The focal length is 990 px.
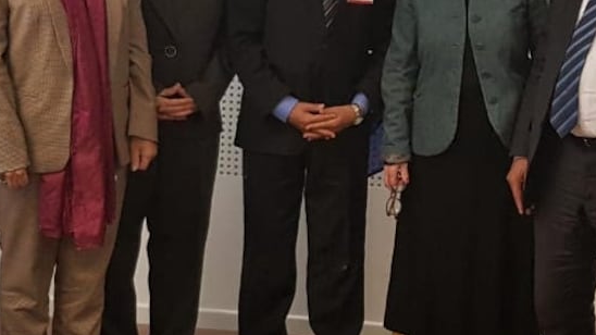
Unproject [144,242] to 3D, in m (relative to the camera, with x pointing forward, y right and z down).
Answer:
(4.02, -0.61, 0.30)

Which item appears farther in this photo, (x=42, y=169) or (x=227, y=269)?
(x=227, y=269)

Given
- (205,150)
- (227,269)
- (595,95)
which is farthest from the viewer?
(227,269)

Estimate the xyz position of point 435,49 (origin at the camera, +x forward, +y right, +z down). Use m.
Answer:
(2.98, 0.42, -0.36)

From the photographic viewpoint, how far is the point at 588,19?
2683 mm

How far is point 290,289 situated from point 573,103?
3.89 ft

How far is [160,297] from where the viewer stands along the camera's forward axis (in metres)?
3.31

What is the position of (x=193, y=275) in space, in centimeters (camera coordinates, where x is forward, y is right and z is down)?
(332, -35, 36)

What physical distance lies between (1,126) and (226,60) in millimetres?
804

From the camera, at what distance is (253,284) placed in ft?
11.0

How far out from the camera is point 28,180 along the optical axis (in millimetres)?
2781

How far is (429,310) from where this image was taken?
3212 millimetres

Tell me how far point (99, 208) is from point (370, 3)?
1.07 metres

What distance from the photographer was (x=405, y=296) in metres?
3.24

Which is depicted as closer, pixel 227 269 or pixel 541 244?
pixel 541 244

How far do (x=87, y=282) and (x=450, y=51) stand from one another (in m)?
1.29

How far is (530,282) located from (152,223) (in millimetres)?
1226

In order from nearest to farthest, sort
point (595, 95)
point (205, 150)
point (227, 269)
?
point (595, 95)
point (205, 150)
point (227, 269)

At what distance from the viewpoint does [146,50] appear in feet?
9.88

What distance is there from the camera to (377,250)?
3921mm

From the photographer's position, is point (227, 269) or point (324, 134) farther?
point (227, 269)

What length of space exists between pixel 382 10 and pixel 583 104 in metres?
0.79

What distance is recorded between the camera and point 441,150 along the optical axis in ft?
9.88
